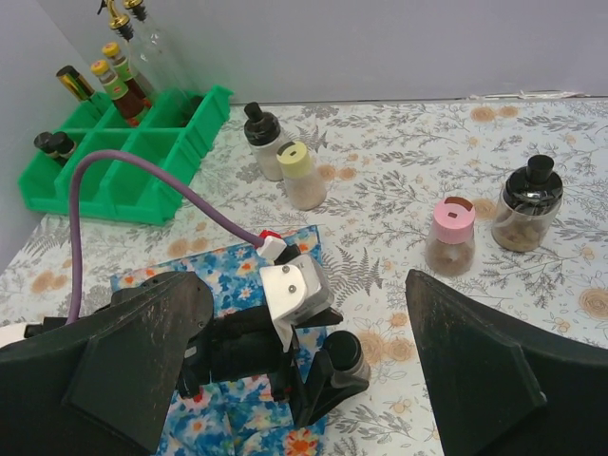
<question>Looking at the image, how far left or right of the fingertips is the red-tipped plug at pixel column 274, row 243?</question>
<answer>For the red-tipped plug at pixel column 274, row 243: 2.3 centimeters left.</answer>
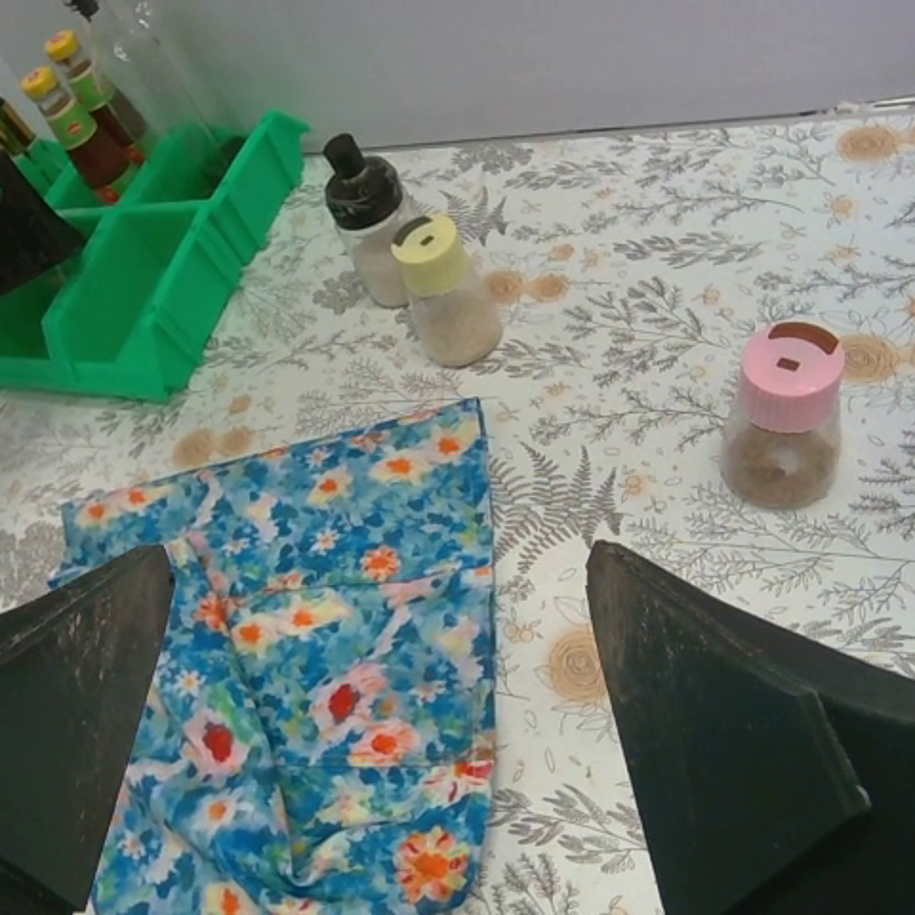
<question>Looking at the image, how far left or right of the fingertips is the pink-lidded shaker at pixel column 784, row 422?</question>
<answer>For the pink-lidded shaker at pixel column 784, row 422: 20.4 centimeters right.</answer>
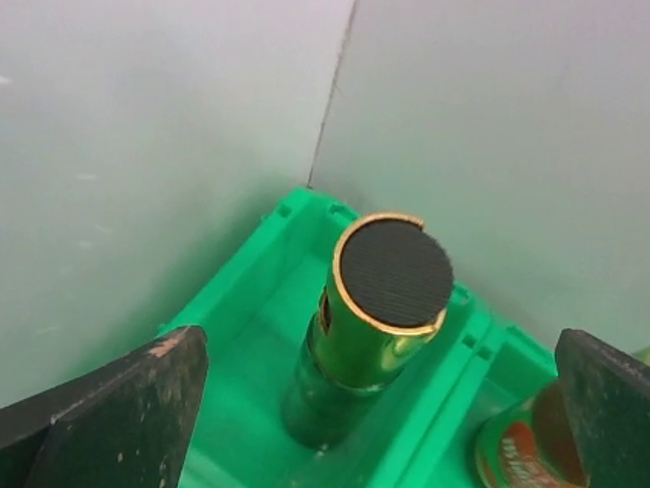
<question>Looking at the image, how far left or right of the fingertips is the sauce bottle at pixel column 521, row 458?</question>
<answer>For the sauce bottle at pixel column 521, row 458: 6.6 centimeters right.</answer>
